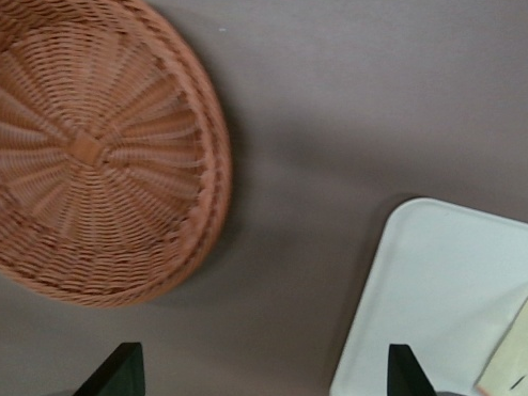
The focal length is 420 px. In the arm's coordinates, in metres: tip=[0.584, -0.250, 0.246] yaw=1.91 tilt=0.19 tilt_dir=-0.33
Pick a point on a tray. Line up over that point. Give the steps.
Tray: pixel (443, 285)
Where the gripper would land: (314, 193)
Offset right in the picture ≈ 0.126 m
Offset up in the picture ≈ -0.092 m
Picture right, in the arm's axes = (cos(yaw), sin(yaw)) = (cos(1.91), sin(1.91)) = (-0.333, 0.943)
Picture up, in the arm's axes = (-sin(yaw), cos(yaw)) = (-0.943, -0.333)
Move = offset right × picture right + offset up × picture up = 0.126 × (-0.333, 0.943) + (-0.092) × (-0.943, -0.333) = (0.045, 0.149) m
Target = tip + move = (0.584, -0.250) + (0.045, 0.149) = (0.629, -0.101) m
Distance to move = √(0.045² + 0.149²) = 0.156 m
Lined up before moving (within 0.02 m)? 0.156 ≥ 0.02, so no
